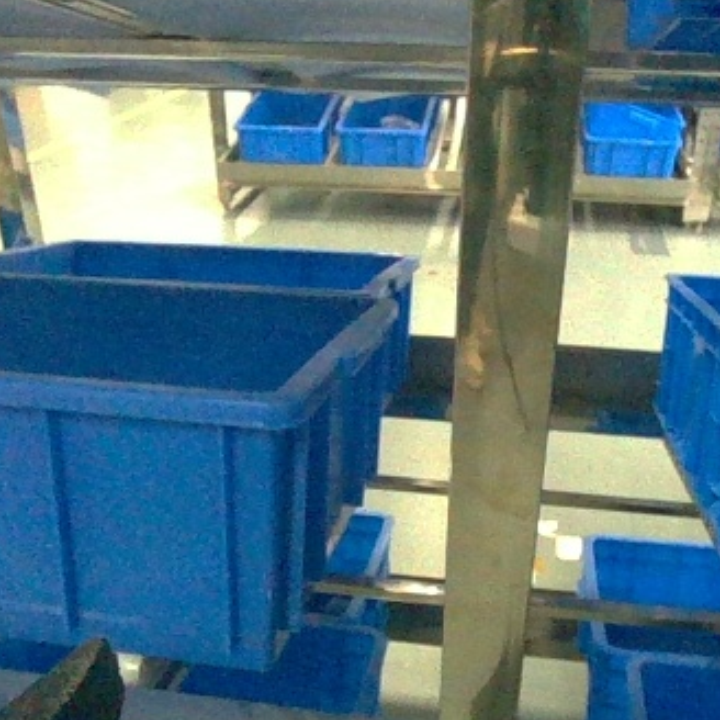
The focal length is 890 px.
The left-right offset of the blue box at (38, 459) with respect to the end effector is 0.21 meters to the left.
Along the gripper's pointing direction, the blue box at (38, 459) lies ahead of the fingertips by 0.35 meters.
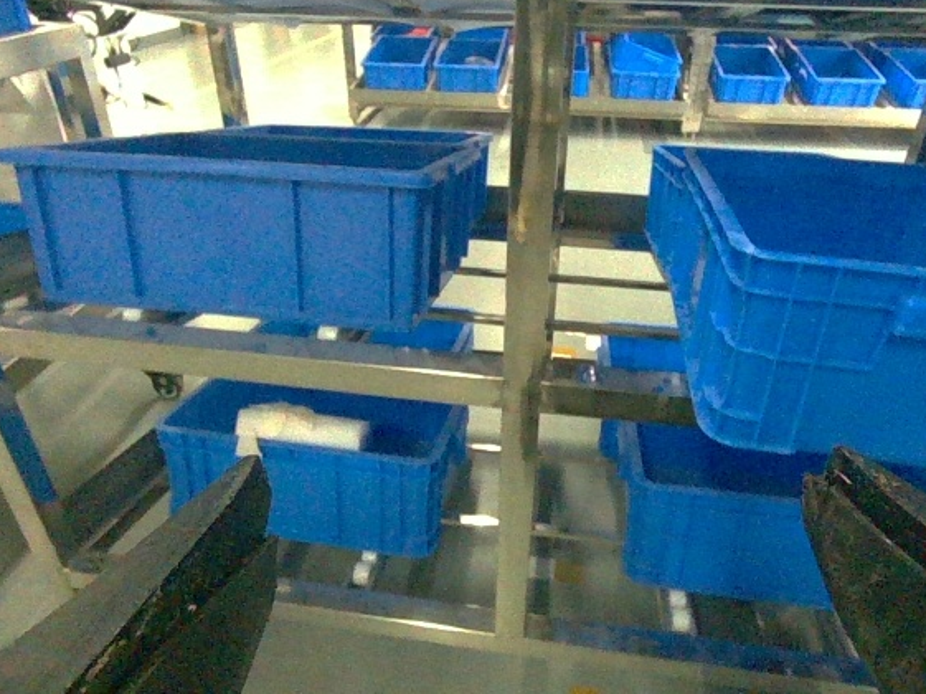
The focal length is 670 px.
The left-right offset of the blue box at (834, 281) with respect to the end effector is 0.23 meters to the right.
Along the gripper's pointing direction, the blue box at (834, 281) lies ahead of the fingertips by 0.33 meters.
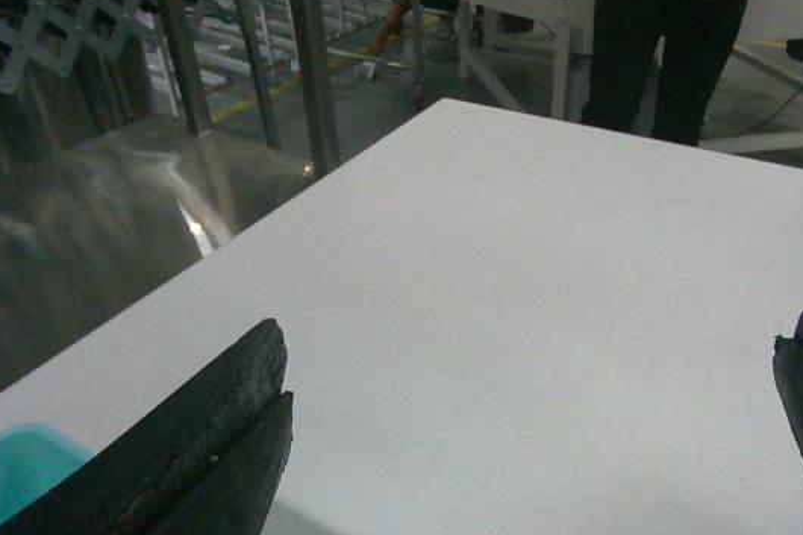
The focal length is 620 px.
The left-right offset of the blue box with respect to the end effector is 0.21 meters to the left.
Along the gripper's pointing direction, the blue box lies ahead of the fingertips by 0.10 meters.
